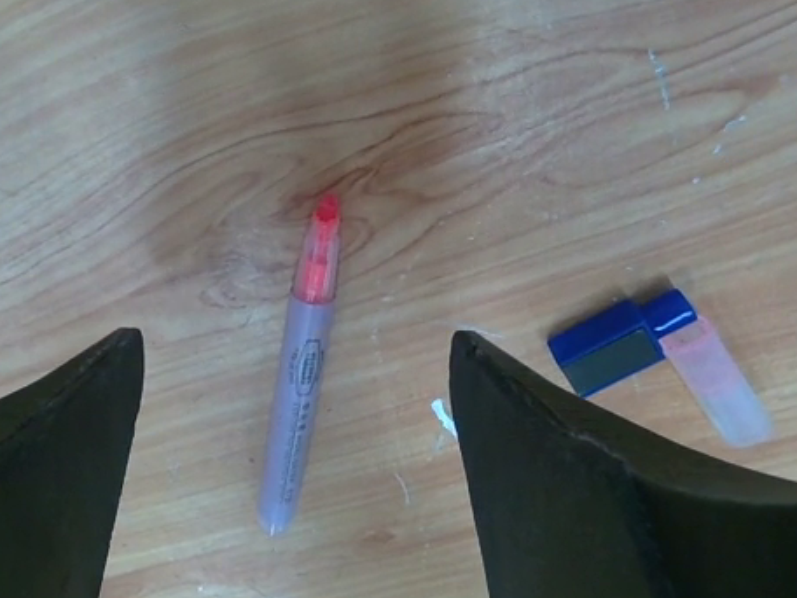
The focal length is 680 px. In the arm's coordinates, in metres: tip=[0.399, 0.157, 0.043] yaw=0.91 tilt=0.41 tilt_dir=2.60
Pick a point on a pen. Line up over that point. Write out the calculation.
Pen: at (315, 277)
Spot straight below the gripper: (280, 293)
Error right in the image ≈ 0.008 m
Error up in the image ≈ 0.009 m
Image right, in the arm's axes = (cos(yaw), sin(yaw)) = (cos(0.91), sin(0.91)) = (0.614, 0.790)
Image up, in the arm's axes = (-sin(yaw), cos(yaw)) = (-0.790, 0.614)
Move = error right × image right + error up × image up = 0.008 × (0.614, 0.790) + 0.009 × (-0.790, 0.614) = (-0.002, 0.012) m
New position = tip + move = (0.399, 0.157) + (-0.002, 0.012) = (0.397, 0.169) m
Distance to move = √((-0.002)² + 0.012²) = 0.012 m
Lined up before the move (within 0.02 m)? 0.012 < 0.02, so yes
